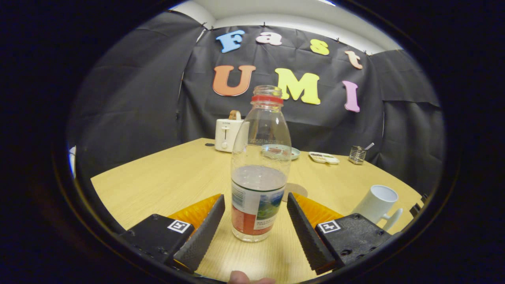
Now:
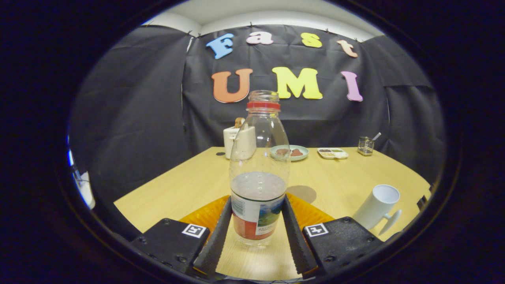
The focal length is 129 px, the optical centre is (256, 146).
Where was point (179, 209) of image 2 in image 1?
[155, 193]
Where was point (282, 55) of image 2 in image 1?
[288, 57]
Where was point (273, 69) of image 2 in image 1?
[276, 70]
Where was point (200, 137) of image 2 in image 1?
[191, 126]
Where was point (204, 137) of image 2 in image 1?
[196, 126]
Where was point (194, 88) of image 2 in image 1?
[194, 78]
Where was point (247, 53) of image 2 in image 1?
[253, 51]
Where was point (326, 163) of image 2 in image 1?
[316, 166]
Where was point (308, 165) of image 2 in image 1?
[299, 165]
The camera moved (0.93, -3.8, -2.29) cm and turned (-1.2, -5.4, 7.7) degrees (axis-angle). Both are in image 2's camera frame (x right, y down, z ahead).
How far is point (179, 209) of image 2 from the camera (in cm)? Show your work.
In image 1: (155, 193)
Lens distortion: too large to triangulate
Depth by eye ≈ 24.0 cm
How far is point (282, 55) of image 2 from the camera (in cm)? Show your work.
In image 1: (288, 57)
Lens distortion: too large to triangulate
Depth by eye ≈ 77.3 cm
